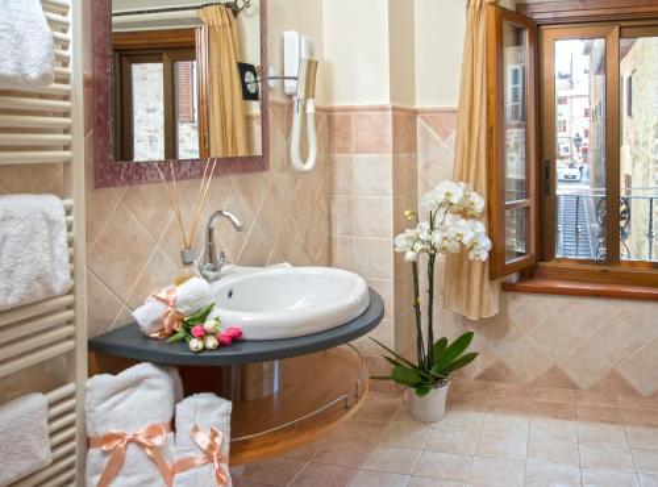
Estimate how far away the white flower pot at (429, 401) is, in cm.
299.8
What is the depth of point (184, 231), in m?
2.098
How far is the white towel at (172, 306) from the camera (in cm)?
174.2
